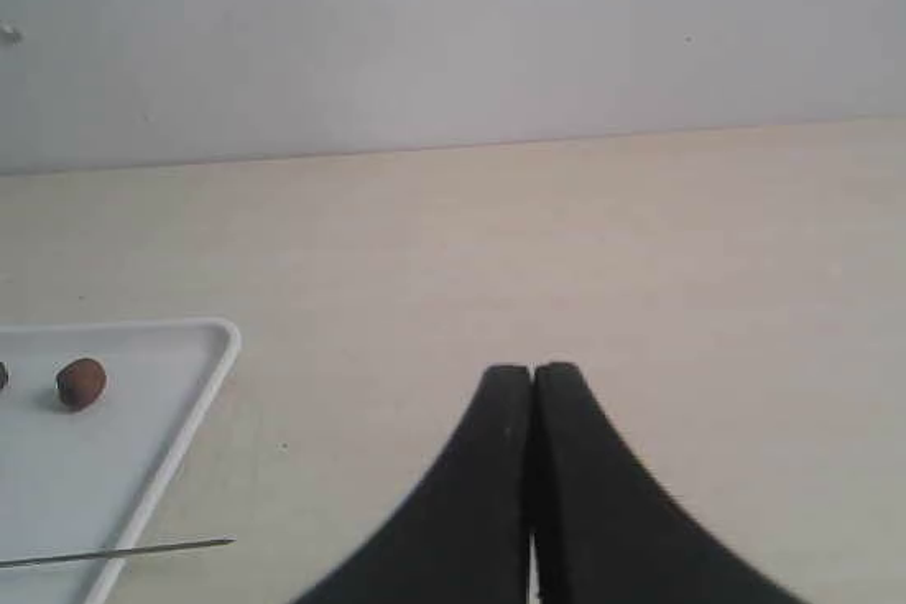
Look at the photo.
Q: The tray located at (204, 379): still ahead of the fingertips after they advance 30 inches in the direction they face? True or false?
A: false
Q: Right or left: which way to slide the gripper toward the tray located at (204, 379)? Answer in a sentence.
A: Relative to the gripper, the tray located at (204, 379) is on the left.
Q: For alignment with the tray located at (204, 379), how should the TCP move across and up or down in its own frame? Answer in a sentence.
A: Aligning the claw with the tray located at (204, 379) in gripper coordinates takes 6.8 inches left and 6.9 inches down.
